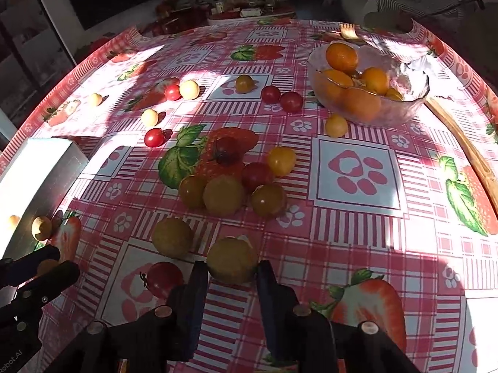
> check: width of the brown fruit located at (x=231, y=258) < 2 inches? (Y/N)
Y.
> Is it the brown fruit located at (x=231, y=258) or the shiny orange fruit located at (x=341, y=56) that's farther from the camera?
The shiny orange fruit.
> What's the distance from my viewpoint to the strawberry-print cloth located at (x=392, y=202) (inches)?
5.2 inches.
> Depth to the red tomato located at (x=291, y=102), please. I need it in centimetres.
18.8 centimetres.
